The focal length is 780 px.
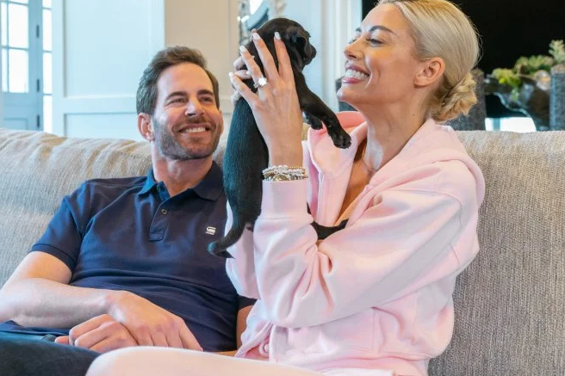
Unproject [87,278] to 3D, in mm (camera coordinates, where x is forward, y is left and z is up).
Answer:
(1851, 466, -216)

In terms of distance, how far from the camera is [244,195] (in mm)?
1280

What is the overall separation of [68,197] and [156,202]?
26 centimetres

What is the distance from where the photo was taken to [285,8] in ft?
18.7

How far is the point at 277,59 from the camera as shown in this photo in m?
1.26

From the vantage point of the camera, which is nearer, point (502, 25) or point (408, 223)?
point (408, 223)

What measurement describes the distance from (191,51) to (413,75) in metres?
0.81

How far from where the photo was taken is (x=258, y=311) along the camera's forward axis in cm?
150

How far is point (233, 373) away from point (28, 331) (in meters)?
0.81

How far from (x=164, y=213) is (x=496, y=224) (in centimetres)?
77

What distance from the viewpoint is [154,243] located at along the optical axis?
182 centimetres

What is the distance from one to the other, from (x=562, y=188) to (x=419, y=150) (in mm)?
359

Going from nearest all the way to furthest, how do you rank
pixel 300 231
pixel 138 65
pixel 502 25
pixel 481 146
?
1. pixel 300 231
2. pixel 481 146
3. pixel 138 65
4. pixel 502 25

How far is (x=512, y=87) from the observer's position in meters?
3.45

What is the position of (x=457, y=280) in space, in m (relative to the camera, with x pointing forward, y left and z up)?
(1.59, -0.36, -0.19)

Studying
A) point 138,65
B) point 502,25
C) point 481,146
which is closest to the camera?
point 481,146

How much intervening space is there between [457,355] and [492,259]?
21 cm

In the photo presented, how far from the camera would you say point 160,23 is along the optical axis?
142 inches

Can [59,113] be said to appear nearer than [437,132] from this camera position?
No

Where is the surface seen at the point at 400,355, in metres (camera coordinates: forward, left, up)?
(1.31, -0.20, -0.28)

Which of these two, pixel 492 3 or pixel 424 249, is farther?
pixel 492 3

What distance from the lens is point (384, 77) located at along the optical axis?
1.42 metres

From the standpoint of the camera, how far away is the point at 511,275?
156cm
